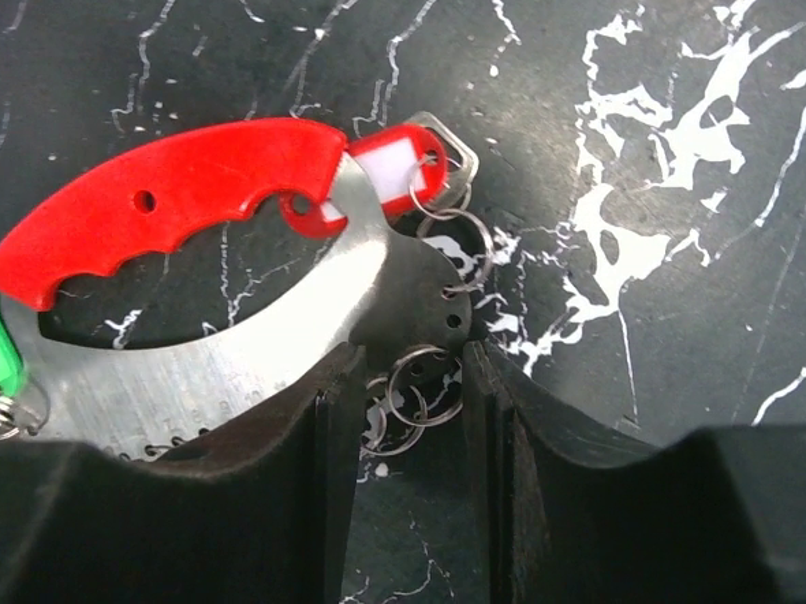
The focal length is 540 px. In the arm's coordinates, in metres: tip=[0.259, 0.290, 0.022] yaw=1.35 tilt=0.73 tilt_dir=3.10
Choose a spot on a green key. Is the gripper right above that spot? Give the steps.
Green key: pixel (4, 364)
Spot straight below the gripper: (399, 336)
Offset right in the image ≈ -0.122 m
Offset up in the image ≈ -0.013 m
Image right, in the arm's axes = (cos(yaw), sin(yaw)) = (cos(1.35), sin(1.35)) = (0.219, 0.976)
Image up, in the arm's axes = (-sin(yaw), cos(yaw)) = (-0.976, 0.219)
Move = offset right × image right + offset up × image up = -0.122 × (0.219, 0.976) + (-0.013) × (-0.976, 0.219) = (-0.014, -0.122) m
Goal = tip + move = (0.259, 0.290) + (-0.014, -0.122) = (0.245, 0.168) m
Length of the move = √((-0.014)² + (-0.122)²) = 0.123 m
Lined up (within 0.02 m)? 0.123 ≥ 0.02, so no
